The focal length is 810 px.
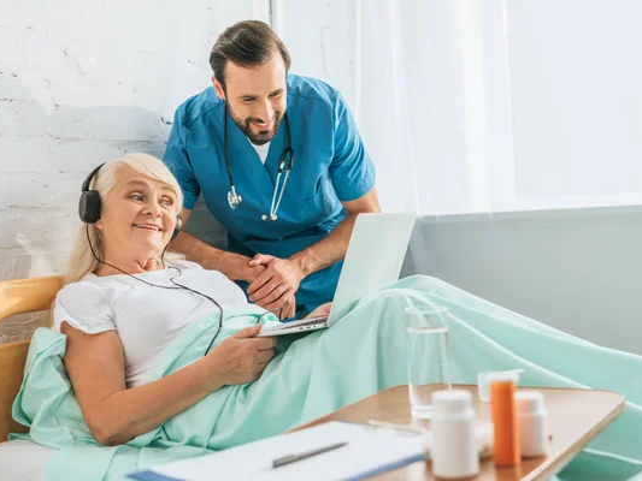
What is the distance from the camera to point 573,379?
4.27 feet

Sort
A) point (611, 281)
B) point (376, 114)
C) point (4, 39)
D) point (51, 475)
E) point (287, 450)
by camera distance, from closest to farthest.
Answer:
point (287, 450) < point (51, 475) < point (4, 39) < point (611, 281) < point (376, 114)

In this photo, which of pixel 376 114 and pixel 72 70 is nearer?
pixel 72 70

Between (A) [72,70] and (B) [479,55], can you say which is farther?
(B) [479,55]

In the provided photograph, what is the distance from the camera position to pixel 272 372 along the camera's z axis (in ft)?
4.79

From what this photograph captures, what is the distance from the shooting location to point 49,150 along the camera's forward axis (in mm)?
1960

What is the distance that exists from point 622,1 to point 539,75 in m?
0.31

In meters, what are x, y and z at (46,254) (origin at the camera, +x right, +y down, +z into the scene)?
(-0.66, 0.03, 1.96)

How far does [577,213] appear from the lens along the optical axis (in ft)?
7.52

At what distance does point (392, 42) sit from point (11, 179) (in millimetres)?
1307

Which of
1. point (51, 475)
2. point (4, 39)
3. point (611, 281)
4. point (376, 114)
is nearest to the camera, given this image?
point (51, 475)

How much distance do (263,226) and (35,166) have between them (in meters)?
0.65

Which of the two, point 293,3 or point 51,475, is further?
point 293,3

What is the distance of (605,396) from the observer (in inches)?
42.3

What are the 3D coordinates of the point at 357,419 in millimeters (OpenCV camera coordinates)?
(44, 218, 988)

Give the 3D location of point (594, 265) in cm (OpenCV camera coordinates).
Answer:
(78, 7, 229)

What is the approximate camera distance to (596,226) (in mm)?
2274

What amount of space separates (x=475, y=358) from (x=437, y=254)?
1.33 m

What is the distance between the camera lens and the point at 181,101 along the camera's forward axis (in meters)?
2.37

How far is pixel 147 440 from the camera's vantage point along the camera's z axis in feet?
4.84

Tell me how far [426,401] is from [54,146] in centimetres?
132

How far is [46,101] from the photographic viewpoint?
1.95m

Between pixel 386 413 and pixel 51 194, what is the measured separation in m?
1.23
